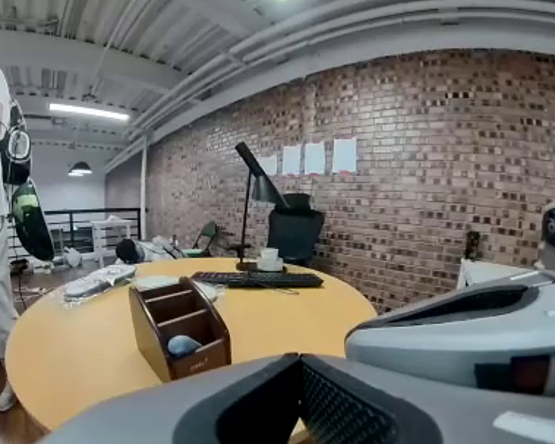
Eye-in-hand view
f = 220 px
Q: Depth ordering question: the spot at pixel (x=179, y=293) in front of the spot at pixel (x=123, y=204) relative to the camera?
A: yes
Q: For this image, determine the depth of the spot at pixel (x=261, y=126).
A: 2.54 m
Q: Does the camera see the spot at pixel (x=91, y=227) at a greater distance than the spot at pixel (x=164, y=173)?
A: no
Q: How far away does the spot at pixel (x=126, y=200) sit from the point where this was shot?
A: 4.79 m
Q: Could you work out the distance between the spot at pixel (x=126, y=200) and the spot at pixel (x=164, y=173)?
A: 1.53 m
Q: camera to the spot at pixel (x=264, y=91) distance pls
A: 2.53 m
Q: Let me check the distance from the spot at pixel (x=261, y=126) to the spot at pixel (x=123, y=204).
A: 4.22 m
Q: How far does the spot at pixel (x=264, y=91) sit from the spot at pixel (x=91, y=227)?
A: 3.68 m
